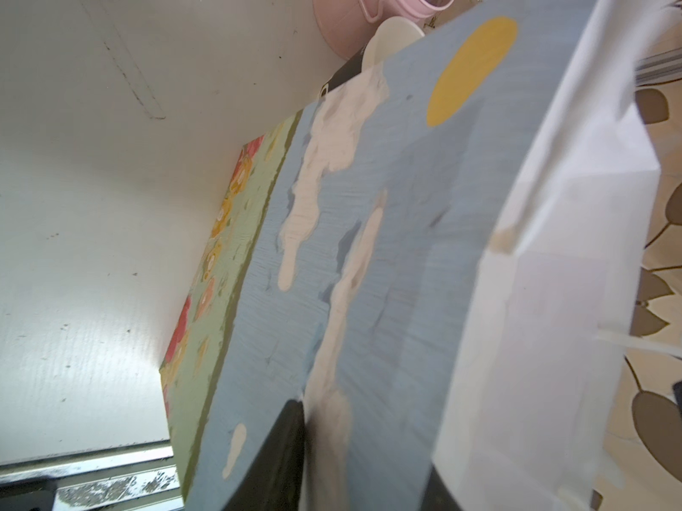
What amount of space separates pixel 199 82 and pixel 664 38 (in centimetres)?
86.9

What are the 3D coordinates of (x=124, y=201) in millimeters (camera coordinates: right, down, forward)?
(-172, -40, 229)

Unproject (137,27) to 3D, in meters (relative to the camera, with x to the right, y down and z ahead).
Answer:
(-0.158, -0.165, 0.223)

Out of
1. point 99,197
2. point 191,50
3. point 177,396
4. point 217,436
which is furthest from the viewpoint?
point 191,50

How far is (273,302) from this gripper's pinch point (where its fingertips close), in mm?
54

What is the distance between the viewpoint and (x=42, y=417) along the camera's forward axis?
215mm

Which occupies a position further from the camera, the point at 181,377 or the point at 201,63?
the point at 201,63

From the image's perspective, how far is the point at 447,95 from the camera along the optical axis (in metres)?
0.078

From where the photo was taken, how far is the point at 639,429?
536 mm

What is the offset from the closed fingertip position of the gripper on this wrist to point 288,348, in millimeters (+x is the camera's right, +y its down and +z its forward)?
(-20, -19, 11)

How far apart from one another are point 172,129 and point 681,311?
2.805ft

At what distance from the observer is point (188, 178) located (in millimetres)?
253

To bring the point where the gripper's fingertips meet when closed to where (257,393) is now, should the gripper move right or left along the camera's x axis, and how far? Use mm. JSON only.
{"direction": "left", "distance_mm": 33}

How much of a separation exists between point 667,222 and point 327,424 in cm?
82.2

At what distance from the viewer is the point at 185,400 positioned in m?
0.171

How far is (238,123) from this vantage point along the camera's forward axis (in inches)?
10.74

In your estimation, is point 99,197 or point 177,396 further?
point 99,197

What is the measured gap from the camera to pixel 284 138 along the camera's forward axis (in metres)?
0.179

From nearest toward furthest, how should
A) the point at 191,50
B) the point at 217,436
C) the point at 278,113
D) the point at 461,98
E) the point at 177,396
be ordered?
1. the point at 461,98
2. the point at 217,436
3. the point at 177,396
4. the point at 191,50
5. the point at 278,113

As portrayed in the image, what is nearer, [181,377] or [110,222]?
[181,377]

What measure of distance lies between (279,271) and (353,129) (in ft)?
0.216

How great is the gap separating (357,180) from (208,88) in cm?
22.6

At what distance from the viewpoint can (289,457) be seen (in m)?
0.070

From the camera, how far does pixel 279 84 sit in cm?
29.2

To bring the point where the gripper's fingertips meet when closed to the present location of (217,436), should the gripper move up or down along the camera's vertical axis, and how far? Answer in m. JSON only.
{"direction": "down", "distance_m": 0.023}

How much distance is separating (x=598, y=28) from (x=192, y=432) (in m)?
0.200

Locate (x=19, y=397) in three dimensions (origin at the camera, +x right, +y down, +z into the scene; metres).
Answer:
(-0.229, 0.095, 0.207)
